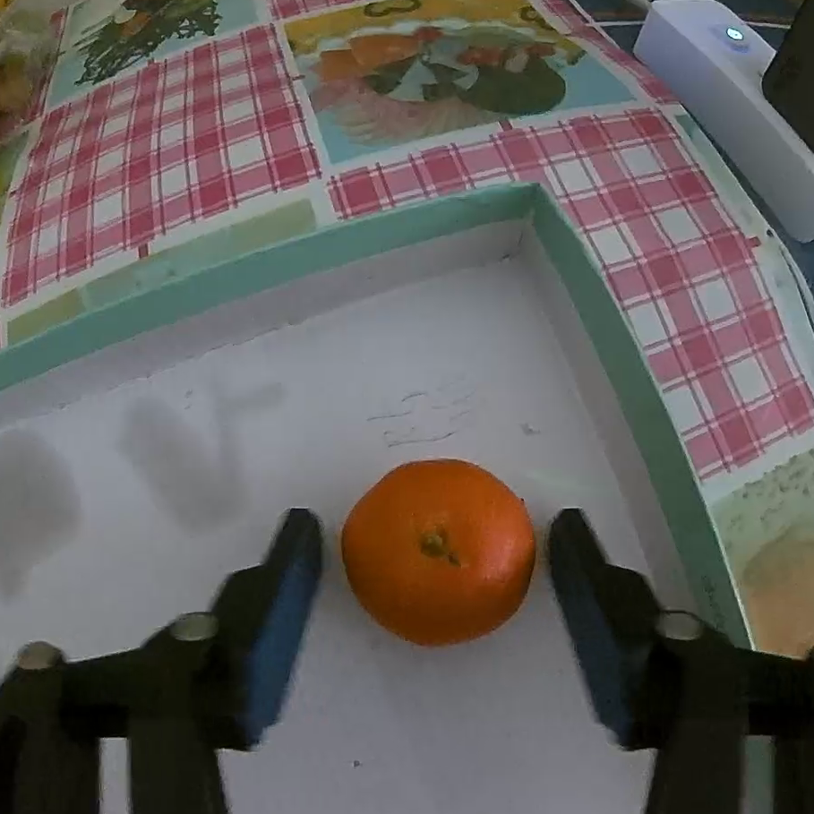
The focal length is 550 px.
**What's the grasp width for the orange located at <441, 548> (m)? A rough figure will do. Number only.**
0.04

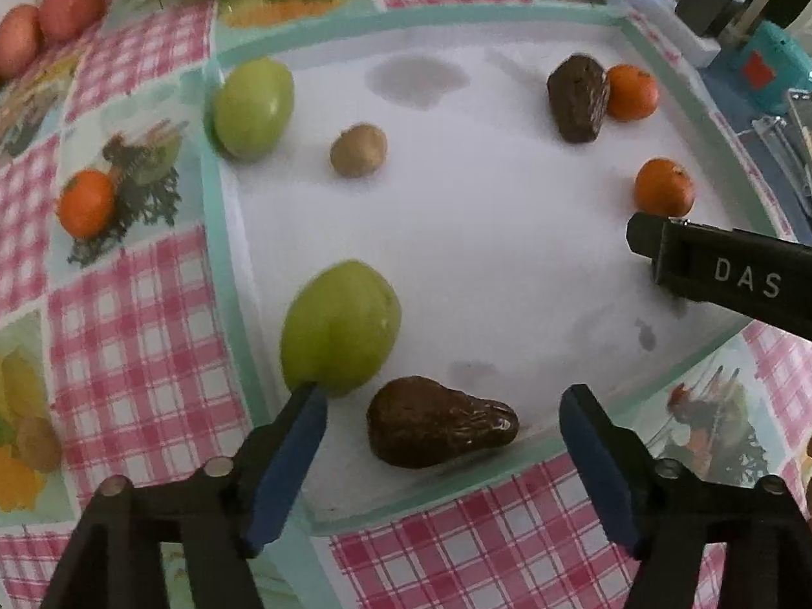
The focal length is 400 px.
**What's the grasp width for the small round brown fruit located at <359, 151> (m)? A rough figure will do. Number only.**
0.03

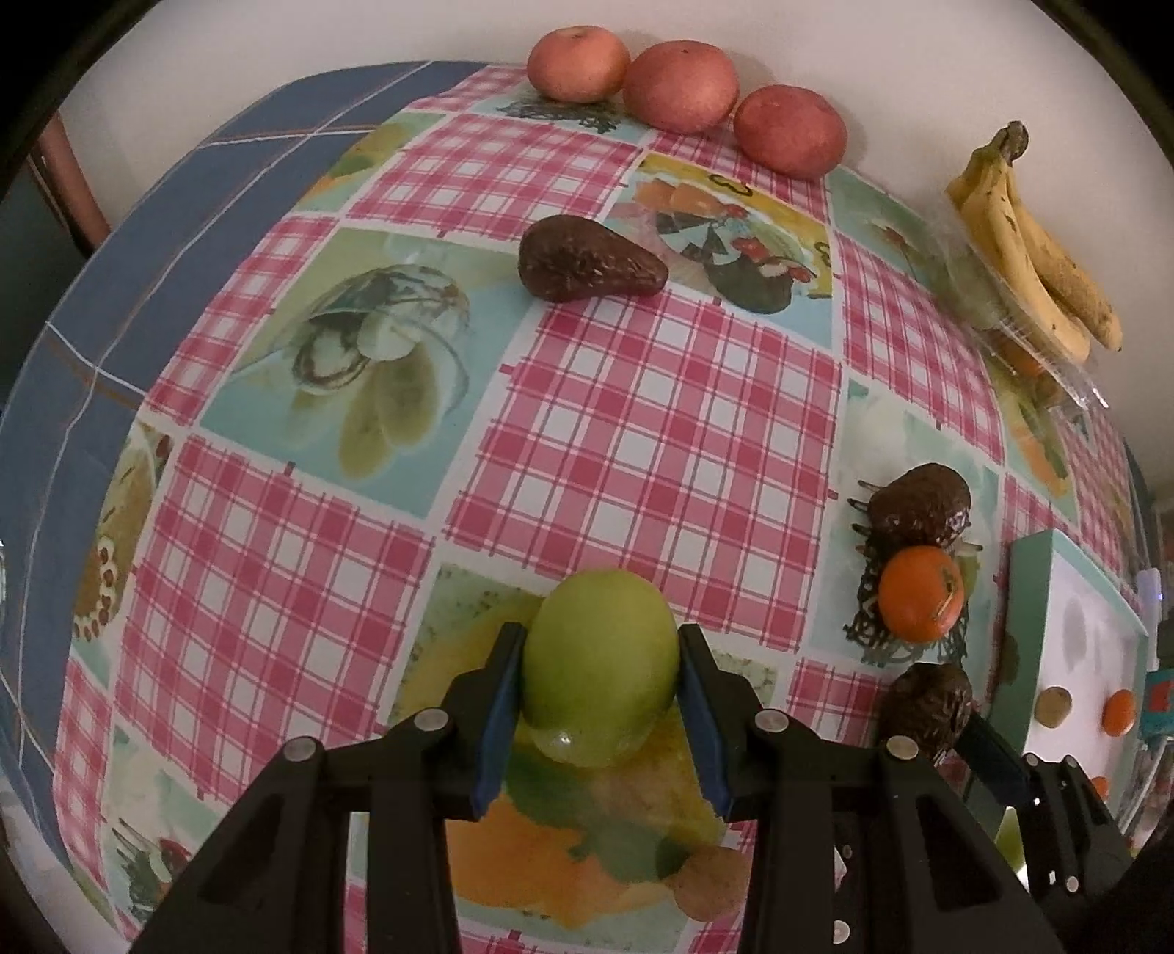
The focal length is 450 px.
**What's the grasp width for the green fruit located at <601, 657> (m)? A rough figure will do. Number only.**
0.04

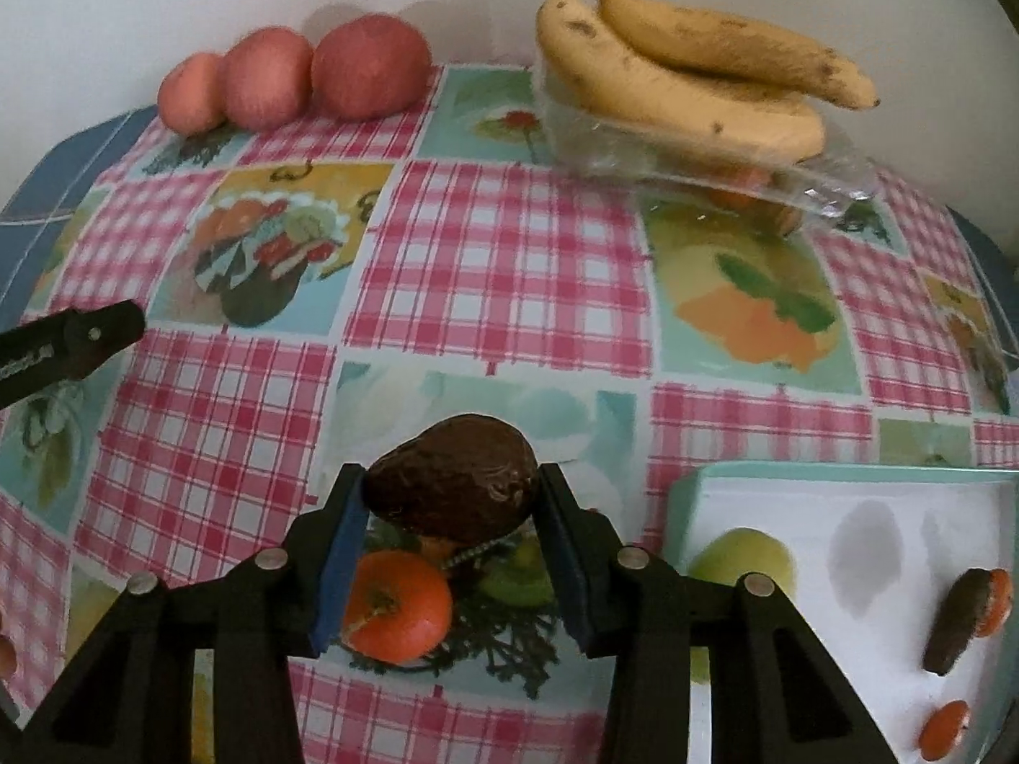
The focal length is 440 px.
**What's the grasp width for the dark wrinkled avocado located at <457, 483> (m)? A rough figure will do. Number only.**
0.04

